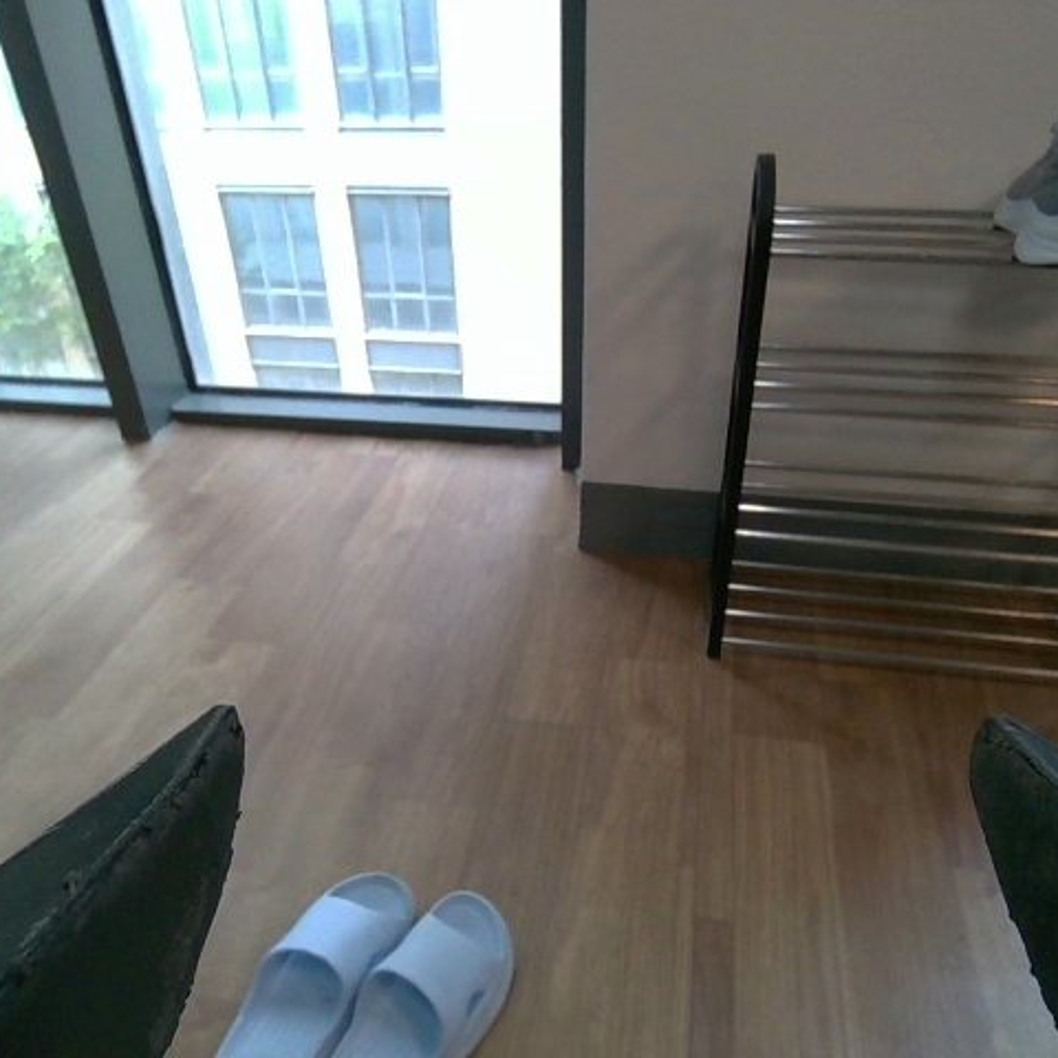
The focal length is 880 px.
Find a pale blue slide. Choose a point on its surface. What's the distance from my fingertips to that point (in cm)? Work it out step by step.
Where the fingertips would meet: pixel (605, 737), depth ≈ 10.0 cm
Pale blue slide: pixel (298, 1008), depth ≈ 68.3 cm
Forward = object depth - fingertip depth = 68.3 - 10.0 = 58.3 cm
Right of the fingertips ≈ -19.4 cm
Down from the fingertips ≈ 34.5 cm
Total distance = √(forward² + right² + down²) = √(58.3² + (-19.4)² + 34.5²) = 70.5 cm
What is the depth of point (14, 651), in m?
1.212
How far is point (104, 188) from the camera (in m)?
1.582
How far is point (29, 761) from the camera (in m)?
1.020
